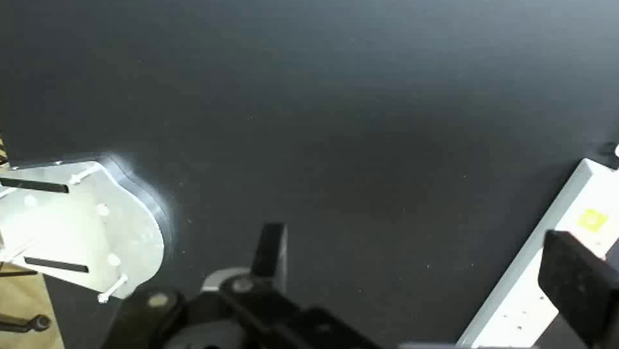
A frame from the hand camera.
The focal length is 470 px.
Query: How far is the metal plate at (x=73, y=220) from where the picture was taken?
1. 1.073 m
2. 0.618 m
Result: 2.
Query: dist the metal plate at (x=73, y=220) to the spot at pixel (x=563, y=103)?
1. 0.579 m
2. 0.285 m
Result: 1.
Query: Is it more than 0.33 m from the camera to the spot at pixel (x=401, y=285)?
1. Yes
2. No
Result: 1.
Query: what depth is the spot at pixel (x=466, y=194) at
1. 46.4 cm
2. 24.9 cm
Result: 1.
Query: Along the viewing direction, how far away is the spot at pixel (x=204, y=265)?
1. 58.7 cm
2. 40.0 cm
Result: 1.
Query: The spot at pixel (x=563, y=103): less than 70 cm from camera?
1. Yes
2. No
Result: 1.
